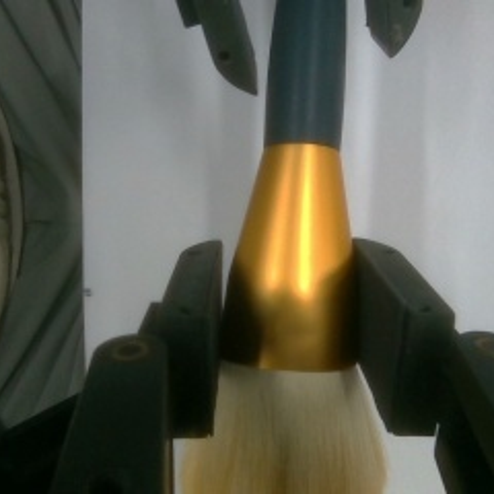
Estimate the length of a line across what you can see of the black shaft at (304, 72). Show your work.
Physical span ≈ 1.4 cm
Opposite edges: (269, 71), (343, 74)
Span in the image = sqrt((343 - 269)^2 + (74 - 71)^2) = 74 px
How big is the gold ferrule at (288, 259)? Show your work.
Physical span ≈ 4.1 cm
Opposite edges: (288, 145), (288, 369)
Span in the image = 369 - 145 = 224 px
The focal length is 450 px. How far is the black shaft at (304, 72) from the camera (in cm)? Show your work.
Distance = focal length * physical span / span in the image = 450 * 1.4 / 74 = 8.5 cm
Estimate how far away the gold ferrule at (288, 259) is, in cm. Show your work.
Distance = focal length * physical span / span in the image = 450 * 4.1 / 224 = 8.2 cm
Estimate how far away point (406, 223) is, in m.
0.169
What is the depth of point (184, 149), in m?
0.174
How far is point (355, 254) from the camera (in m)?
0.090
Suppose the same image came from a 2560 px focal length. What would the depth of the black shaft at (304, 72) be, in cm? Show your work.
Distance = focal length * physical span / span in the image = 2560 * 1.4 / 74 = 48.4 cm
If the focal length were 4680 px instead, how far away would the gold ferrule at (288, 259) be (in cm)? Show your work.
Distance = focal length * physical span / span in the image = 4680 * 4.1 / 224 = 85.7 cm
